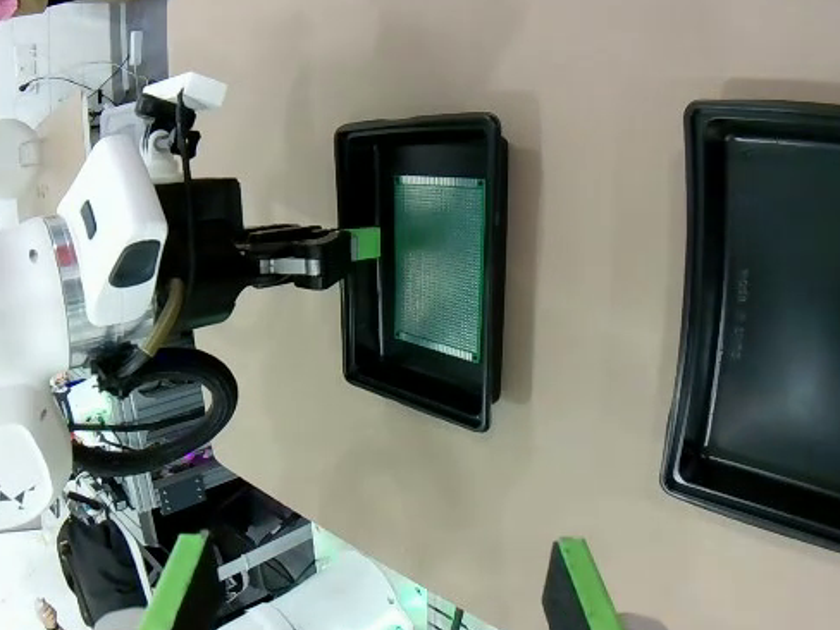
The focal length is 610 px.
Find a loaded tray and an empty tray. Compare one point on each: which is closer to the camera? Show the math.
Loaded tray: pixel (417, 391), depth ~ 42.2 cm
Empty tray: pixel (802, 327), depth ~ 23.9 cm
Compare the depths: 23.9 < 42.2
Closer to the camera: empty tray
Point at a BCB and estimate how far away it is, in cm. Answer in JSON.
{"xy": [438, 265], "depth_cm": 40.9}
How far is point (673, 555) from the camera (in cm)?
32.2
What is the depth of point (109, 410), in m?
1.625
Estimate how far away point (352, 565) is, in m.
0.809
